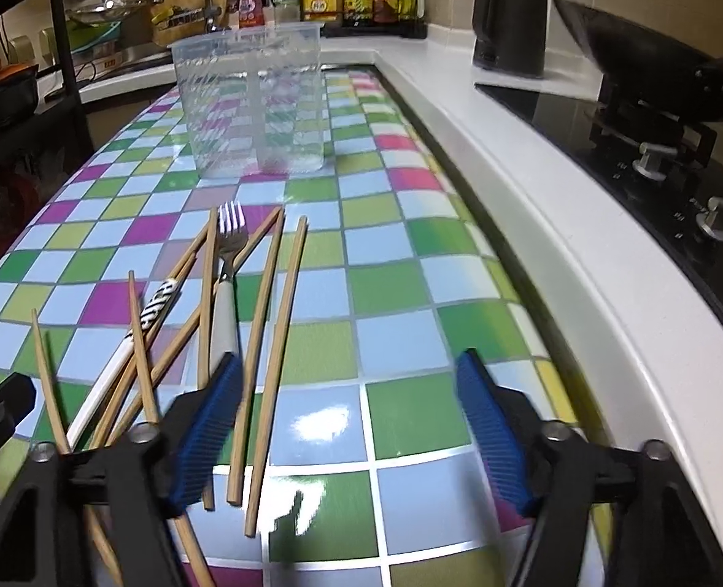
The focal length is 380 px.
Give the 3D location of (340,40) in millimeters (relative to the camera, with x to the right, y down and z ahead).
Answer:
(-55, -730, 914)

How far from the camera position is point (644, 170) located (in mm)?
250

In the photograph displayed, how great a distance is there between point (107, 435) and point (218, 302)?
110mm

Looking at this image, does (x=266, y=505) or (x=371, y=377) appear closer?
(x=266, y=505)

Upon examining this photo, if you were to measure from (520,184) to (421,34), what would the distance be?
1043 mm

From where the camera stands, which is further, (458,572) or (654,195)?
(654,195)

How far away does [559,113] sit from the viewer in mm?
410

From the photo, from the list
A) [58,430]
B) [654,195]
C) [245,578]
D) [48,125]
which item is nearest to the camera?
[245,578]

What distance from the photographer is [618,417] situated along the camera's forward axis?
5.77 inches

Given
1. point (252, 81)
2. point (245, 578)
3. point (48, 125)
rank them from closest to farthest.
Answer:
1. point (245, 578)
2. point (252, 81)
3. point (48, 125)

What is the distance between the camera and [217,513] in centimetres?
14.4

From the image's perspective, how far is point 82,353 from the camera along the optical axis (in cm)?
20.1

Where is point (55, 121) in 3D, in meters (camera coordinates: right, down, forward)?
(-0.759, -0.411, 0.627)

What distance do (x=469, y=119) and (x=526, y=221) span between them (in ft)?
0.631

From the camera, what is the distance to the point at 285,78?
31.1 centimetres

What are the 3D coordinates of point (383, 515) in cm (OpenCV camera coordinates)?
(1.1, 10.0, 14.8)

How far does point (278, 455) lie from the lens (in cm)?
16.9

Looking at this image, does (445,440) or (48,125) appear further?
(48,125)

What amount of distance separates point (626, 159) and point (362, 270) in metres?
0.307

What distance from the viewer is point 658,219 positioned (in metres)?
0.221

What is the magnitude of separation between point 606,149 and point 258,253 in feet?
1.215

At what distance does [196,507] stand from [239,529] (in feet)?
0.076

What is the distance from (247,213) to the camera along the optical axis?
0.320m
